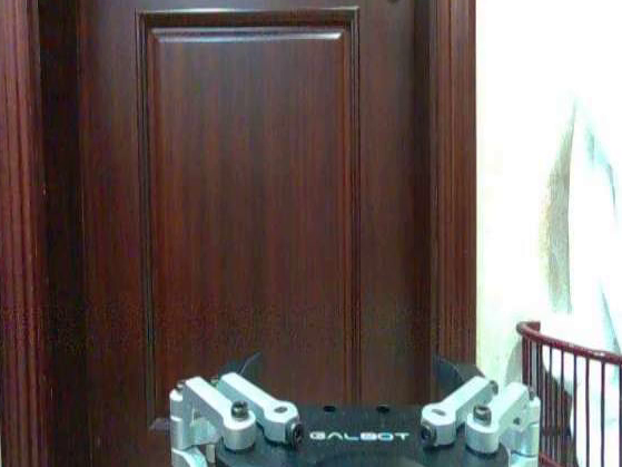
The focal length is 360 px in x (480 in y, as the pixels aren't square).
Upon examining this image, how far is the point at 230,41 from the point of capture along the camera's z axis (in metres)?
0.742

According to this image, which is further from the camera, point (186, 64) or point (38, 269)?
point (186, 64)

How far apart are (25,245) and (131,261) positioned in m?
0.168

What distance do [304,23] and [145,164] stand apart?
0.384 m

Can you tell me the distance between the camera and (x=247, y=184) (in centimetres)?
74.1

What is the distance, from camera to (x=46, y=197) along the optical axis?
0.663 m

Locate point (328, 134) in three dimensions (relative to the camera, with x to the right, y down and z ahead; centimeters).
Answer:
(3.8, -15.0, 73.5)

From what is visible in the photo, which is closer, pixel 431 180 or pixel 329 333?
pixel 431 180

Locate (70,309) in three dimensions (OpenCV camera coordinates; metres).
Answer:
(-0.456, 0.108, 0.708)

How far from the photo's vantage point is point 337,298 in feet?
2.415

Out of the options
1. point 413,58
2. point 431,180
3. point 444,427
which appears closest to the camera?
point 444,427

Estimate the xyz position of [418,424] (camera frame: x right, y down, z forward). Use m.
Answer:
(0.040, 0.053, 0.129)

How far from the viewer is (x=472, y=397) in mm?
138

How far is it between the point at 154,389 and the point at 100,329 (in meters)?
0.140

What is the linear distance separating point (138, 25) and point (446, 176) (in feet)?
2.099

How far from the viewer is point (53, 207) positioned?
2.224 ft

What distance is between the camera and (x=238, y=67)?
742mm

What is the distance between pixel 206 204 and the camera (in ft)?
2.440

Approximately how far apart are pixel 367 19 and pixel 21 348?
77.5 cm

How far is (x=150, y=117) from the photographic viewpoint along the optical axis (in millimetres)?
746

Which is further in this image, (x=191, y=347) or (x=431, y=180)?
(x=191, y=347)

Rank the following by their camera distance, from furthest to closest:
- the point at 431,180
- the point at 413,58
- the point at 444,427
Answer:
1. the point at 413,58
2. the point at 431,180
3. the point at 444,427

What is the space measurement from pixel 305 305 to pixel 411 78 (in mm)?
408
